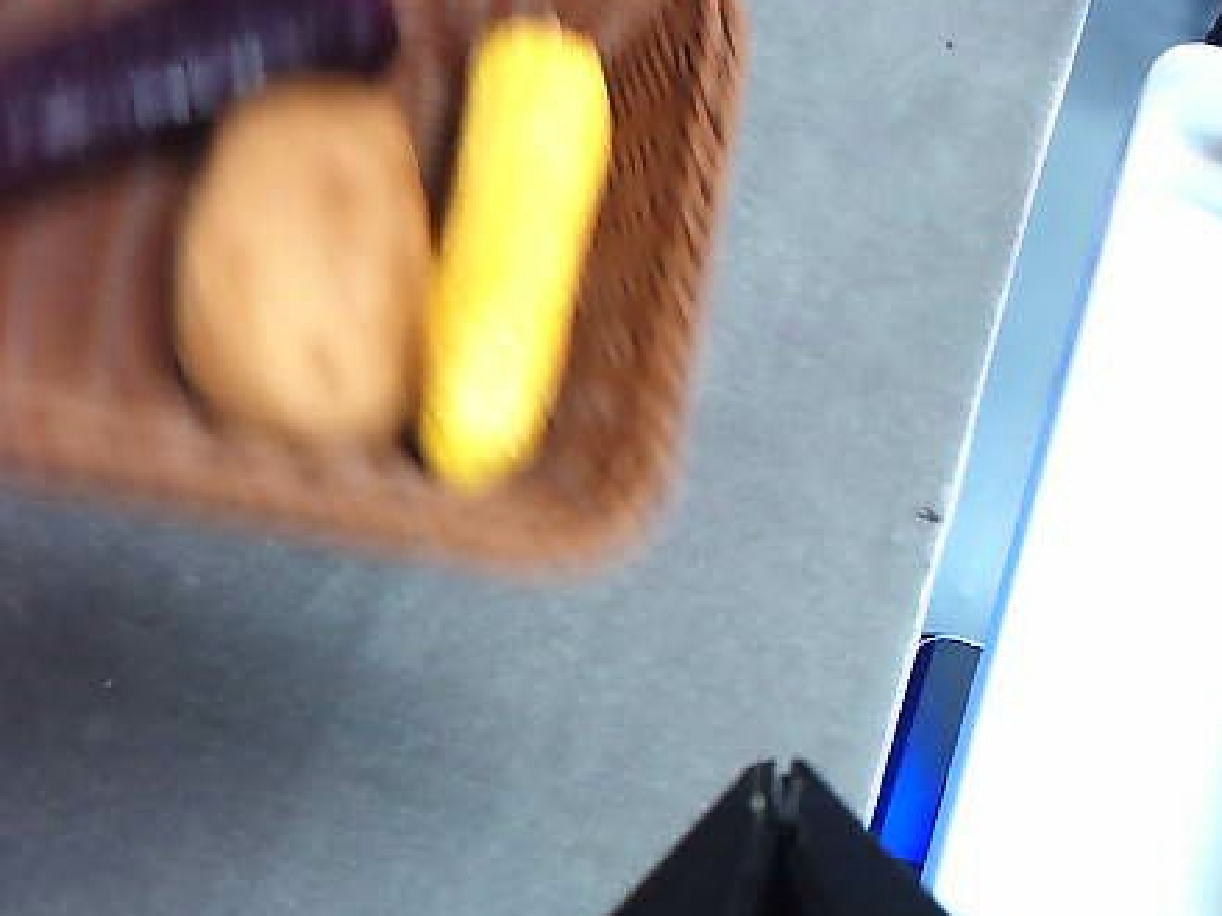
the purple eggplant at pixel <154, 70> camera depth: 34.1 cm
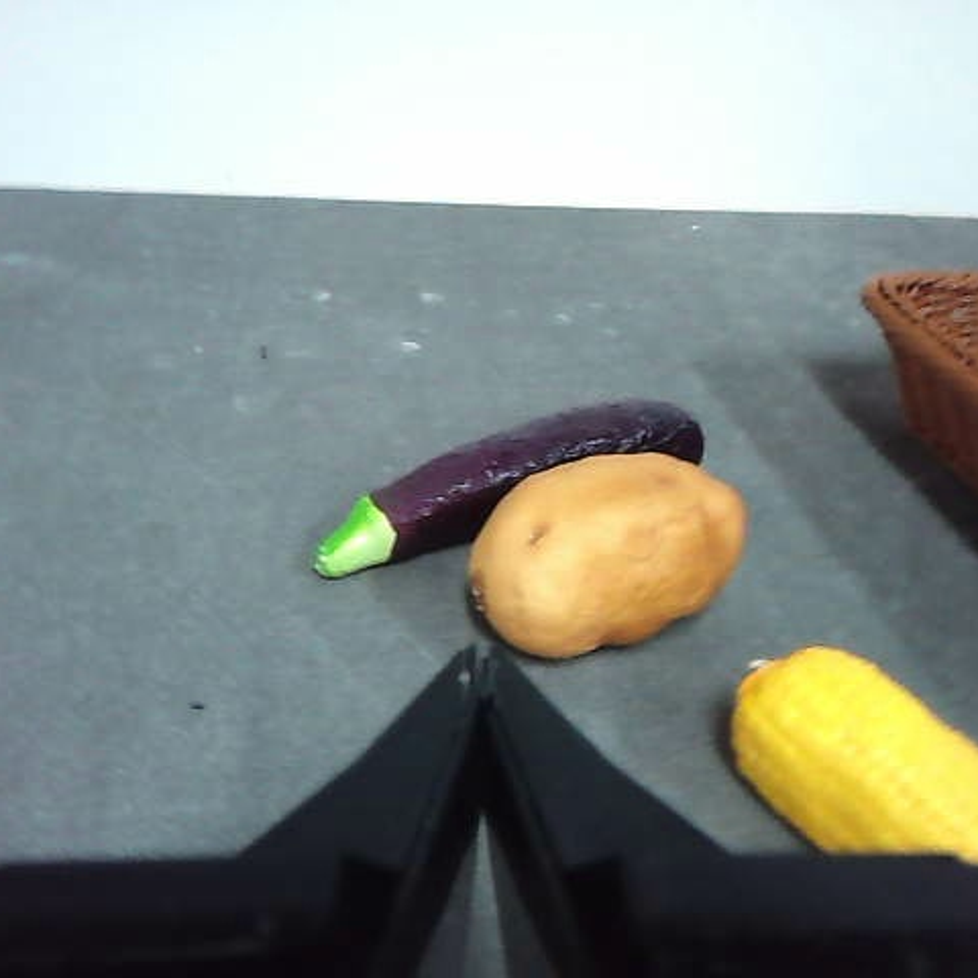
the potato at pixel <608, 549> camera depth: 27.8 cm
